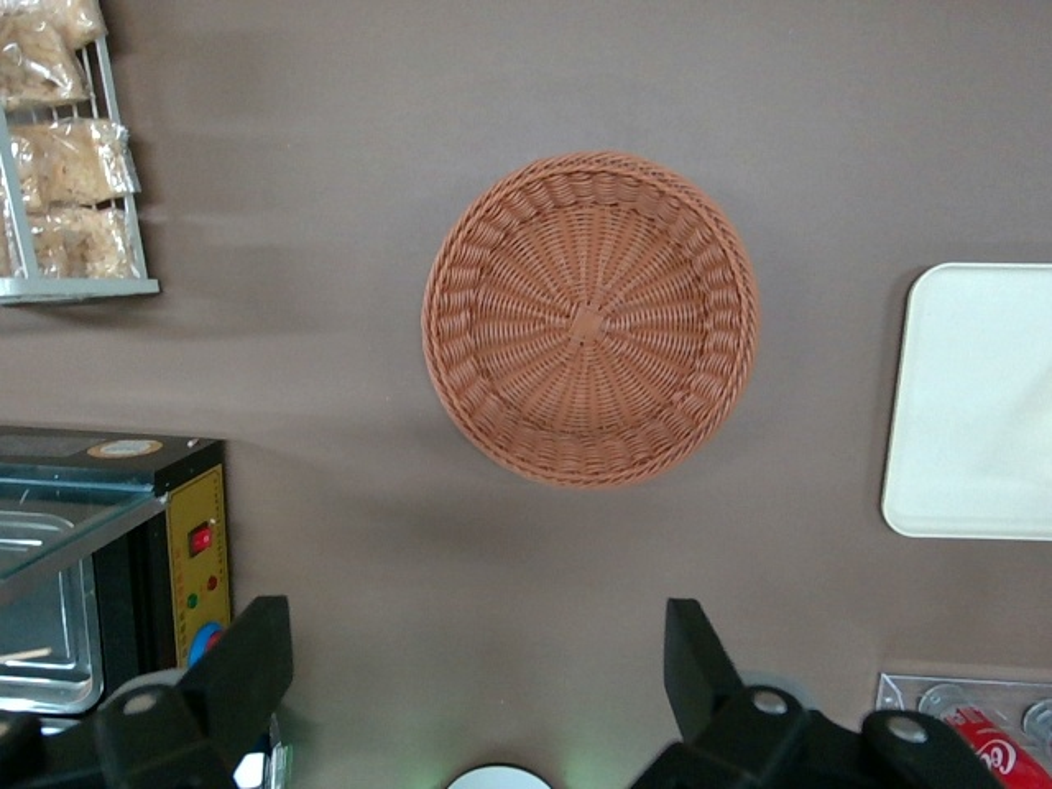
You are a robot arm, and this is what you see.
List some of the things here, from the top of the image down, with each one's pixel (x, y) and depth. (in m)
- packaged bread: [78, 161], 0.559 m
- packaged bread: [96, 244], 0.579 m
- gray wire rack: [30, 286], 0.479 m
- round wicker basket: [590, 319], 0.599 m
- white rectangular tray: [970, 444], 0.614 m
- black and yellow machine: [115, 562], 0.542 m
- metal tray: [53, 630], 0.575 m

